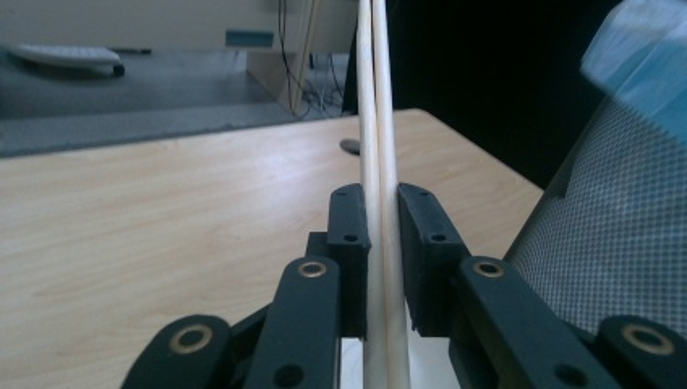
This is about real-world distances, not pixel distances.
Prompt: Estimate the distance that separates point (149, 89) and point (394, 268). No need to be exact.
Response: about 1943 millimetres

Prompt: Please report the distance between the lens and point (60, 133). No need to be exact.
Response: about 1297 millimetres

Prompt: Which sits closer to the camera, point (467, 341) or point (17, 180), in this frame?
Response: point (467, 341)

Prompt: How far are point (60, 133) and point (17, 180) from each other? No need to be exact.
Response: about 1225 millimetres

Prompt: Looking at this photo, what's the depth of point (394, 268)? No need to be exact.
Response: about 94 millimetres

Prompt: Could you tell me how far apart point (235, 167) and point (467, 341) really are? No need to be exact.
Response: about 406 millimetres

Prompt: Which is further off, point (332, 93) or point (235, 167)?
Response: point (332, 93)

